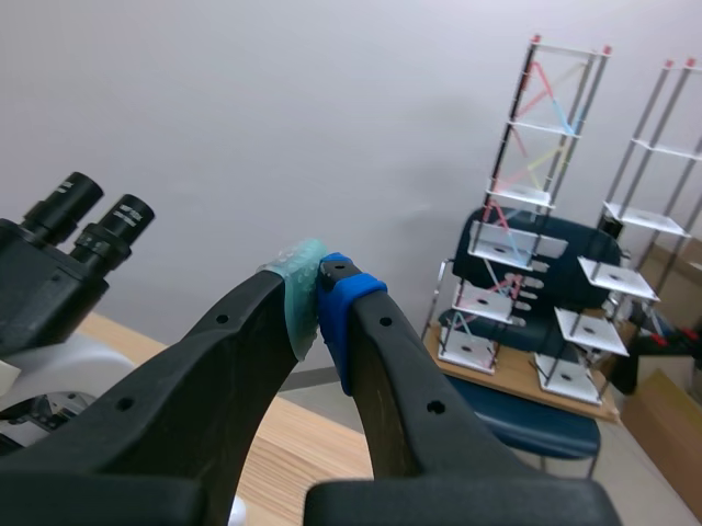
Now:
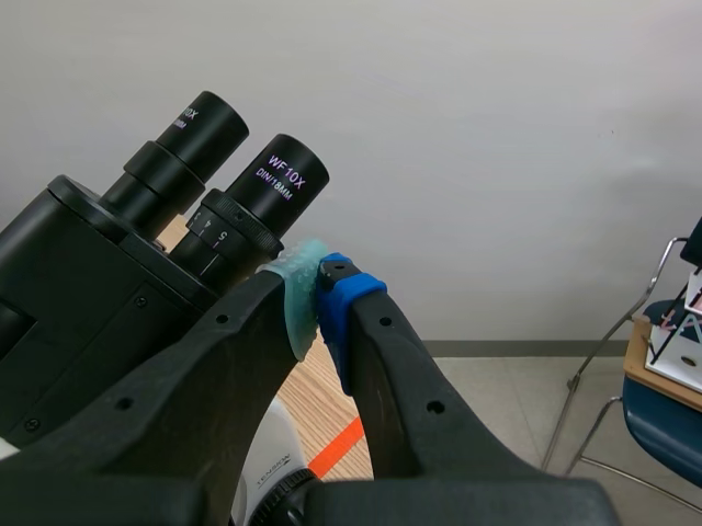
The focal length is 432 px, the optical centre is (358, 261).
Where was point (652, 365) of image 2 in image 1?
[442, 356]
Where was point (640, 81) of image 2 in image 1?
[404, 149]
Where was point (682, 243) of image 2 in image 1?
[452, 263]
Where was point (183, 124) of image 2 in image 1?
[64, 190]
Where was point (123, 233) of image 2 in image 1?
[41, 244]
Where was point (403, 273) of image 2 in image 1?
hidden
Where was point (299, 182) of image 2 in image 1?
[139, 217]
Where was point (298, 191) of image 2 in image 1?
[139, 222]
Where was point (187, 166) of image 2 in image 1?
[67, 213]
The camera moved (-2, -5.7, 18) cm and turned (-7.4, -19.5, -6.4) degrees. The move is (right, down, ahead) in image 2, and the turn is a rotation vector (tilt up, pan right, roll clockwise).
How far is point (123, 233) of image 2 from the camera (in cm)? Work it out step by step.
Match in image 1: (41, 244)
Lens distortion: small
With the camera's turn undone = (41, 244) rotated by (7.4, 19.5, 6.4) degrees = (230, 171)
Disparity in x = 230 − 123 = 107 px
Pixels from centre = 230 − 358 = -128 px
Depth = (focal length × move right − pixels from centre × move ahead) ÷ disparity = (432 × (-2) − (-128) × 18) ÷ 107 = (-864 − (-2304)) ÷ 107 = 1440 ÷ 107 = 13.5 cm
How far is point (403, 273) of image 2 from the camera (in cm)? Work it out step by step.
Match in image 1: hidden, so can't triangulate
Depth by eye ≈ 123.0 cm
